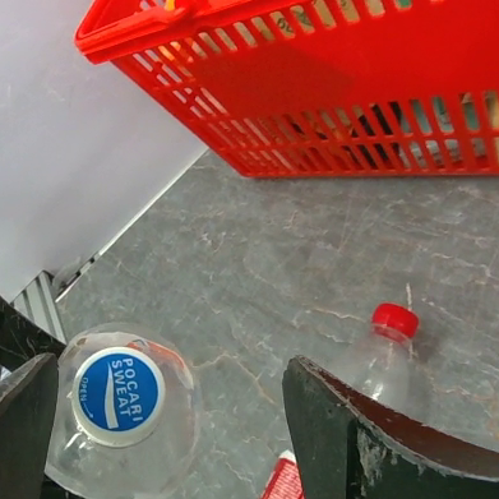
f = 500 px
### A robot must accept the correct claim about distance to the camera. Which does it accept: the bottle @ (123,443) is nearer or the red cap @ (389,315) is nearer?
The bottle is nearer.

### If the camera faces along -z, as in OpenGL, which would have the smaller z coordinate, the bottle @ (123,443) or the red cap @ (389,315)?
The red cap.

### To drag a selection box from the center of the red cap @ (389,315) to the center of the bottle @ (123,443) in top-origin pixel coordinates, would the y displacement be negative or positive?
Positive.

### If a tracker's offset is estimated x minus true x (rightward positive), and it put the estimate on the white-blue label @ (118,392) when the truth was the red cap @ (389,315), is the offset negative or positive?
Negative.

### To centre the bottle @ (123,443), which direction would be productive to pan, right or left?
Left.

### Suppose the bottle @ (123,443) is moved to where the red cap @ (389,315) now sits. Which way does it go in the image, left or right?
Right.

